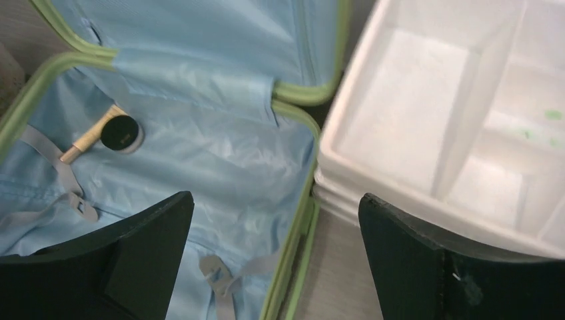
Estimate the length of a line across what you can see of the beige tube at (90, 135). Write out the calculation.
Actual size: about 12.3 cm
Edges: (61, 161), (121, 108)
Apparent size = sqrt((121 - 61)^2 + (161 - 108)^2) = 80 px
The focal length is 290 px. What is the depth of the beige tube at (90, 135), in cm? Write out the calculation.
Depth = focal length * actual size / apparent size = 290 * 12.3 / 80 = 44.6 cm
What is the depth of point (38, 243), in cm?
43.3
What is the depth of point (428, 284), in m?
0.079
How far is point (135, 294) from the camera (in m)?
0.090
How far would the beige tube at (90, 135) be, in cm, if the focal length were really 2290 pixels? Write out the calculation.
Depth = focal length * actual size / apparent size = 2290 * 12.3 / 80 = 352.1 cm
